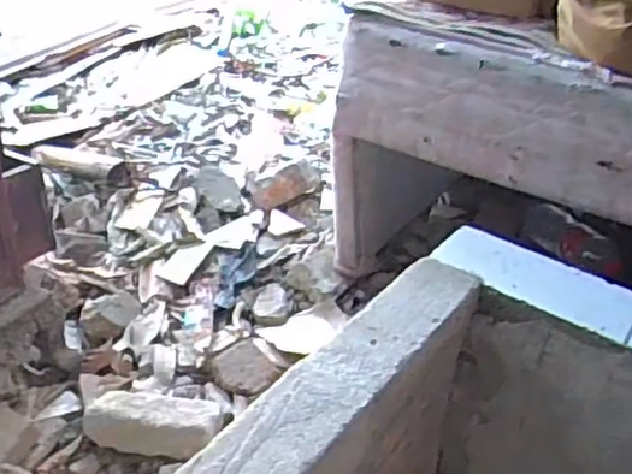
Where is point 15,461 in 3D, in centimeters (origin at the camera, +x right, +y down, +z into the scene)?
(-44.7, 33.4, 106.7)

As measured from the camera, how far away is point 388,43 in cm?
123.8

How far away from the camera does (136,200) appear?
5.743ft

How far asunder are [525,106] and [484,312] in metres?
0.325

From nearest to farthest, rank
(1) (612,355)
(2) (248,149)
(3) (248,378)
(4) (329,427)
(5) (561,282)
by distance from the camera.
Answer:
(4) (329,427) → (1) (612,355) → (5) (561,282) → (3) (248,378) → (2) (248,149)

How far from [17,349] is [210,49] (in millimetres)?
1745

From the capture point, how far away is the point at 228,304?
1474mm

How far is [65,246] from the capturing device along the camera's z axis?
5.154 ft

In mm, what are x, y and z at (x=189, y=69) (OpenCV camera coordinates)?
(-436, -579, 2496)

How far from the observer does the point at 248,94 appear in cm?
234.4

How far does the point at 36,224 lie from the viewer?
118.8 cm

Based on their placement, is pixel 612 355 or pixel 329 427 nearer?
pixel 329 427

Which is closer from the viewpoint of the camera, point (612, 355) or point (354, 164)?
point (612, 355)

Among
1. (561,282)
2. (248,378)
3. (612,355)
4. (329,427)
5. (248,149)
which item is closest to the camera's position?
(329,427)

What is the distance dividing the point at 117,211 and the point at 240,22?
1.412 meters

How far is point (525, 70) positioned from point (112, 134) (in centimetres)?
130.0

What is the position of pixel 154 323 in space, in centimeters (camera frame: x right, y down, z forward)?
(-31.5, 16.8, 140.6)

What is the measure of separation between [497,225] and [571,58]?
77.4 centimetres

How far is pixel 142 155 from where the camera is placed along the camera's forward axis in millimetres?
1939

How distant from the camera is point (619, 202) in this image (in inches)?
43.57

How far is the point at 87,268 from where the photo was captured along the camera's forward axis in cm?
152.0

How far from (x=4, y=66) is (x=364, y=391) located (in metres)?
2.035

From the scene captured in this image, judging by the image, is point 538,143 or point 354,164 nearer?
point 538,143
